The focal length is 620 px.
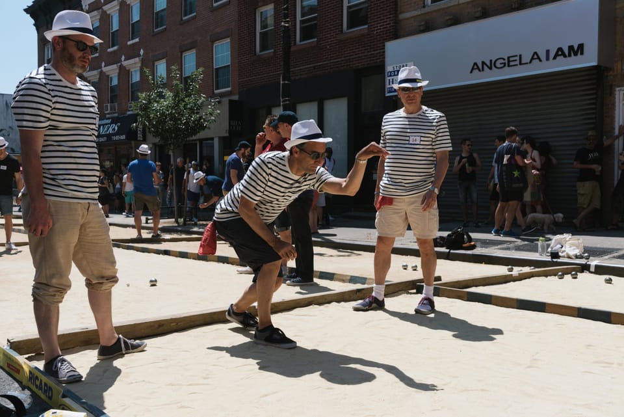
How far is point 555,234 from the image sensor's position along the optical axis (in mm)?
11664

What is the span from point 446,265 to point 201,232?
7.37 m

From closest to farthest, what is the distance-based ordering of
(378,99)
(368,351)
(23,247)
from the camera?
1. (368,351)
2. (23,247)
3. (378,99)

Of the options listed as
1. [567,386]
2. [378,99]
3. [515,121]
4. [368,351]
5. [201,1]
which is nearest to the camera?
[567,386]

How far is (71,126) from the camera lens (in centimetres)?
382

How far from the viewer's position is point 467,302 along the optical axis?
20.4ft

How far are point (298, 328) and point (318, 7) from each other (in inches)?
620

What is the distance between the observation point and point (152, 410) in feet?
10.6

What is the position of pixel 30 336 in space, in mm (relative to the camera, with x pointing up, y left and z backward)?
(-886, 1945, -4273)

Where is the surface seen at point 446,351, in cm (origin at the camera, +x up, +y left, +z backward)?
(-101, -95, -437)

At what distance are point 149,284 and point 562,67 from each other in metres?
9.78

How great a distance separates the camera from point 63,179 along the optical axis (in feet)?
12.4

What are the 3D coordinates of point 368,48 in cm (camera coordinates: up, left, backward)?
(454, -160, -1755)

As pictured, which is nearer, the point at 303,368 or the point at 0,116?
the point at 303,368

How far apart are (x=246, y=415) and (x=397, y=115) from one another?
138 inches

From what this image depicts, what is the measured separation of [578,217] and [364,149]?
9020 mm

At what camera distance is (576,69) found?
12.9 metres

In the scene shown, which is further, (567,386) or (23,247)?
(23,247)

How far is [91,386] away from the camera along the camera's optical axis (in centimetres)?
362

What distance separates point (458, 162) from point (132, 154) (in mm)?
19716

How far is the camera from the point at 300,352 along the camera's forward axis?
4.37 meters

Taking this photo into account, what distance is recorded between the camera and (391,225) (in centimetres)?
576

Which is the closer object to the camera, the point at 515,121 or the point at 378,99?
the point at 515,121
